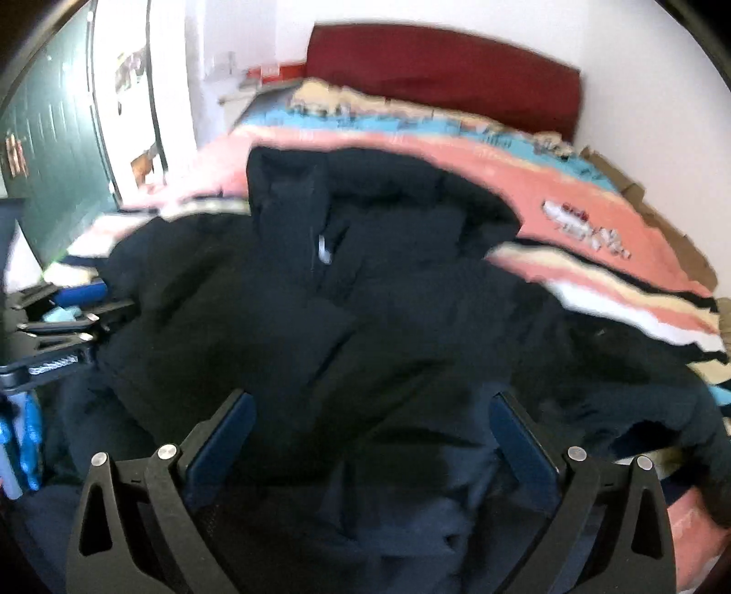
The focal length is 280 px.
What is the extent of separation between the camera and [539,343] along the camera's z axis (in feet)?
0.683

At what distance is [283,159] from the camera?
1.079 feet

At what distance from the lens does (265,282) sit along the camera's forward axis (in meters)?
0.189

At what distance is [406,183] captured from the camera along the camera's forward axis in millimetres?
349

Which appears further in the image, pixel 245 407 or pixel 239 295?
pixel 239 295

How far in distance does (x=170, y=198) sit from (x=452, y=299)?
0.589m

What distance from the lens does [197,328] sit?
0.510 feet

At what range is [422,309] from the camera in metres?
0.233

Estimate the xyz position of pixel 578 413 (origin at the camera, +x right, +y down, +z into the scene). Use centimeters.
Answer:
(15.3, 7.6, 15.6)

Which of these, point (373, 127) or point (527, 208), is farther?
point (373, 127)

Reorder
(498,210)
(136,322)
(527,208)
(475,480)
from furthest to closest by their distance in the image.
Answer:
(527,208)
(498,210)
(136,322)
(475,480)

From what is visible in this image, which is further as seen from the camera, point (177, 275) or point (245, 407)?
point (177, 275)

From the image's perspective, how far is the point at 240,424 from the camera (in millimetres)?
93

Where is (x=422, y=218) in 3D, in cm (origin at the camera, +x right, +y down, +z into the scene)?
(5.6, -10.0, 29.3)

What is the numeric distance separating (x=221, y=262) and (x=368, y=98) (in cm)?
142.5

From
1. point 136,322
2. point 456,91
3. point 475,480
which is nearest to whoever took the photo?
point 475,480

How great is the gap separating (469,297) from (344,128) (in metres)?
0.887

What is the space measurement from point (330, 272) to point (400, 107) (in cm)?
127.6

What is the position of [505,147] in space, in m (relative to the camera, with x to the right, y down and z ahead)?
(0.500, -0.606, 0.831)

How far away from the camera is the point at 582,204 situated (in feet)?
1.892

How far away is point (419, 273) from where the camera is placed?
0.257 meters

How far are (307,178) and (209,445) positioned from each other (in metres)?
0.267

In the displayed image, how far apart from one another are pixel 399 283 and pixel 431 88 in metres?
1.390
